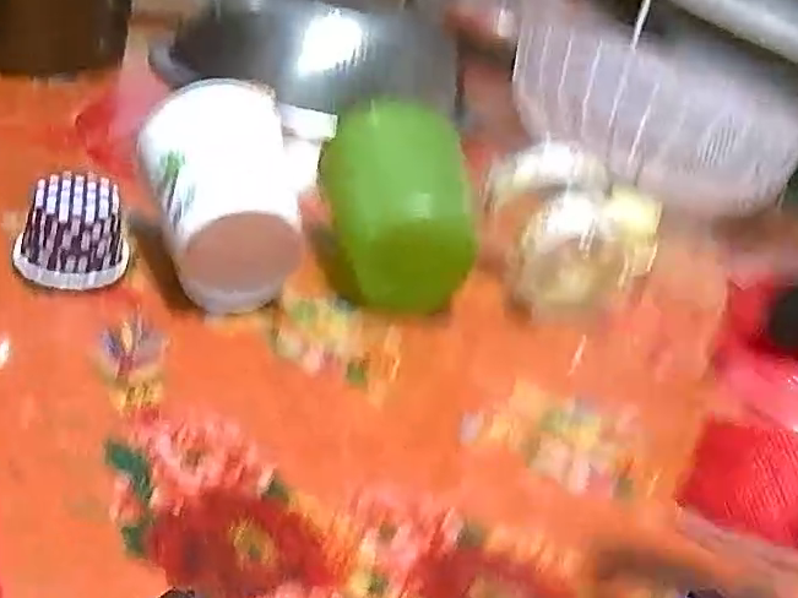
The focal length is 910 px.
Does `assert z(the green cup seen at [397, 213]) <= z(the steel colander)` pass, with z the distance along the camera's optical axis?
yes
To guide a person at the camera from the white paper cup seen at [220, 201] to the green cup seen at [397, 213], do I say go left or right?
right
Of the white paper cup seen at [220, 201] and the steel colander, is the steel colander the one that isn't nearer the camera?
yes
To keep a tool well away from the white paper cup seen at [220, 201], on which side of the green cup seen at [397, 213] should it wait, left or right in the image?
right
